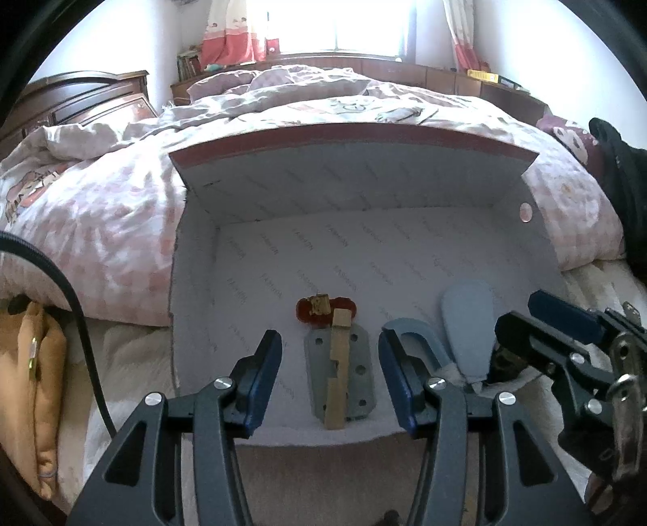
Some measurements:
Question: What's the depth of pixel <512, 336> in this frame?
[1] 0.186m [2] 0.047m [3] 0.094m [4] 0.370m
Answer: 3

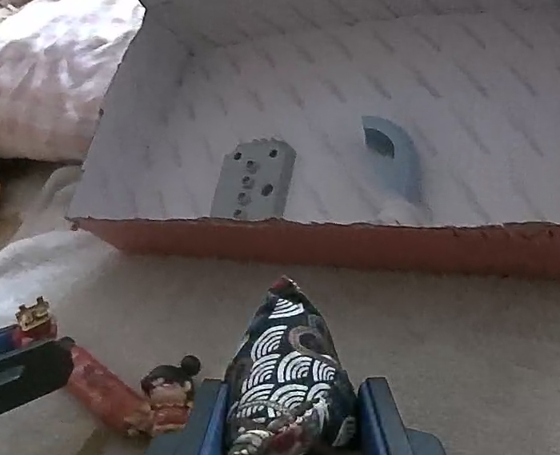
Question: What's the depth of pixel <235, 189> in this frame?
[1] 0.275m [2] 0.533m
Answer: 1

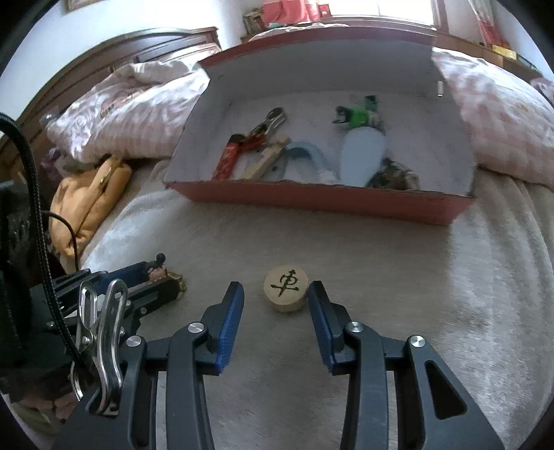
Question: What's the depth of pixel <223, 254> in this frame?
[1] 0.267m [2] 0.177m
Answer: 2

